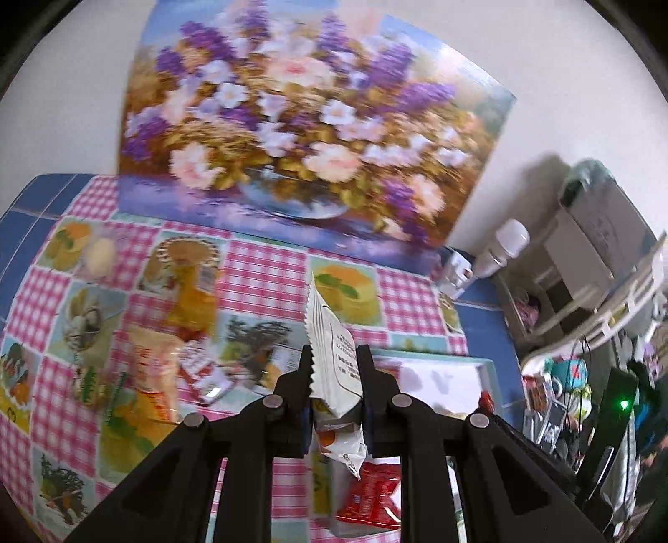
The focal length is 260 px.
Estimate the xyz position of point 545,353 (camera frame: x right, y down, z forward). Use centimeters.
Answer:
(45.6, 14.3, 39.5)

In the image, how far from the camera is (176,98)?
0.766ft

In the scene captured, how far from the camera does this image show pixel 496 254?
30.1 centimetres

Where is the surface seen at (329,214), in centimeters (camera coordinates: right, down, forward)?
(-0.6, -11.2, 38.2)

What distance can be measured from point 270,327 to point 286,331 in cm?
2.0

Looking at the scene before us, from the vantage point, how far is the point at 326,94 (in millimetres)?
269

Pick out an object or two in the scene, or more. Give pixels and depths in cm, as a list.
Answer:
- red packet [371, 497]: 19.3 cm
- yellow packet [192, 301]: 24.4 cm
- pink checked tablecloth [262, 275]: 35.5 cm
- white snack packet [334, 355]: 9.2 cm
- teal-rimmed tray [488, 376]: 36.8 cm
- orange-and-cream packet [150, 371]: 18.1 cm

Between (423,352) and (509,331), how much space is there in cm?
29.4

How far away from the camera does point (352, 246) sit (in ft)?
1.386

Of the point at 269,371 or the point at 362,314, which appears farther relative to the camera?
the point at 362,314

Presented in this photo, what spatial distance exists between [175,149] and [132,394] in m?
0.329

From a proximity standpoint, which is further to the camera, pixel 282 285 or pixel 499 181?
pixel 499 181

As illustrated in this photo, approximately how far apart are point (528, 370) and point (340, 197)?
1.829ft

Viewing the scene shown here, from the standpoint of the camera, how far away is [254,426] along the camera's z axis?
0.062 metres

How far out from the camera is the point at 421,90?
0.267m

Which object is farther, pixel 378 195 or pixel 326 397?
pixel 378 195

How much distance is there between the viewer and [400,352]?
32.7 cm

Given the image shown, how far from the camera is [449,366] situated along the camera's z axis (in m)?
0.370
